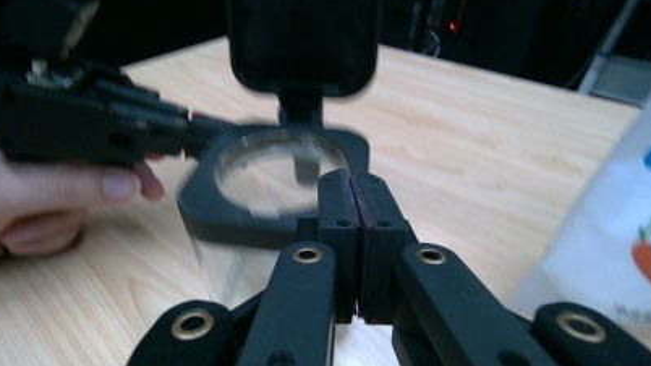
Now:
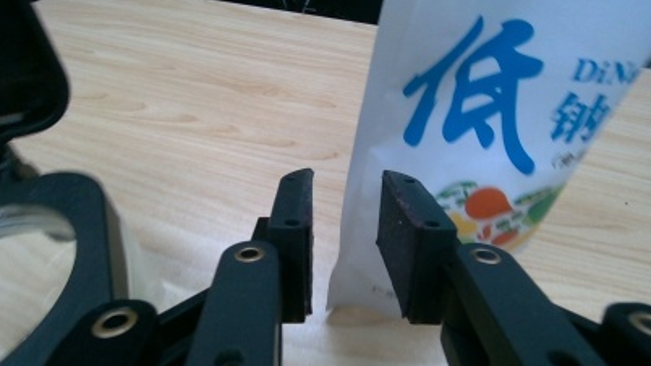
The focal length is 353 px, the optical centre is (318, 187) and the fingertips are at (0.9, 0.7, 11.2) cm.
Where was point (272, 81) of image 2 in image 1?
[436, 118]
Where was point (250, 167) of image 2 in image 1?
[421, 183]
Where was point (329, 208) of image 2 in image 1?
[496, 229]
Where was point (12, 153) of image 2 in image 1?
[321, 109]
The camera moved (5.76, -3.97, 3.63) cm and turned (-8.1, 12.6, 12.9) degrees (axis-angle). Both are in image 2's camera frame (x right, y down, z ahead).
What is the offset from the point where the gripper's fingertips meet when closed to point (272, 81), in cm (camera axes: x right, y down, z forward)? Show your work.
Same point in image 1: (436, 118)
Lens distortion: small
With the camera's turn undone = (436, 118) rotated by (8.1, -12.6, -12.9) degrees = (334, 52)
Shift in x = 334 - 272 = 62 px
Pixels from centre = 334 - 318 = 16 px
Depth = (focal length · move right - pixels from centre · move ahead) / shift = (353 · 5.76 - 16 · 3.63) / 62 = (2033.28 - 58.08) / 62 = 1975.2 / 62 = 31.9 cm
Right of the camera = (x - centre x) · depth / focal length = (272 - 318) · 31.9 / 353 = -4.2 cm
Down from the camera = (y - centre y) · depth / focal length = (81 - 187) · 31.9 / 353 = -9.6 cm
Offset = (right, down, depth) - fingertips = (-4.2, -9.6, 31.9) - (0.9, 0.7, 11.2) = (-5.1, -10.3, 20.7) cm
If I closed now, would that point be between the fingertips? no
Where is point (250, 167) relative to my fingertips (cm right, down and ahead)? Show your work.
Same point in image 1: (421, 183)
Lens distortion: small
With the camera's turn undone = (421, 183) rotated by (8.1, -12.6, -12.9) degrees = (333, 120)
Shift in x = 333 - 250 = 83 px
Pixels from centre = 333 - 318 = 15 px
Depth = (focal length · move right - pixels from centre · move ahead) / shift = (353 · 5.76 - 15 · 3.63) / 83 = (2033.28 - 54.45) / 83 = 1978.83 / 83 = 23.8 cm
Right of the camera = (x - centre x) · depth / focal length = (250 - 318) · 23.8 / 353 = -4.6 cm
Down from the camera = (y - centre y) · depth / focal length = (167 - 187) · 23.8 / 353 = -1.3 cm
Offset = (right, down, depth) - fingertips = (-4.6, -1.3, 23.8) - (0.9, 0.7, 11.2) = (-5.5, -2.0, 12.6) cm
If I closed now, would that point be between the fingertips? no
